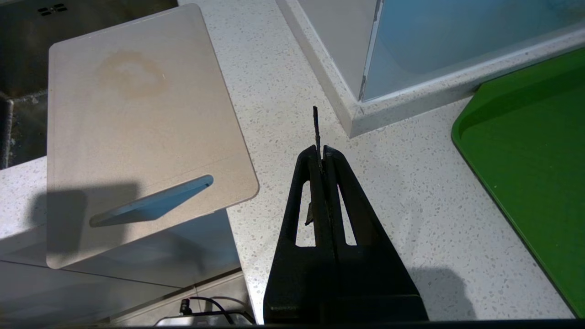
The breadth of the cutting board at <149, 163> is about 24.6 centimeters.
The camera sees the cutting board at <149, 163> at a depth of 37.4 centimeters.
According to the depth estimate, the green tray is 37.1 centimeters from the camera.
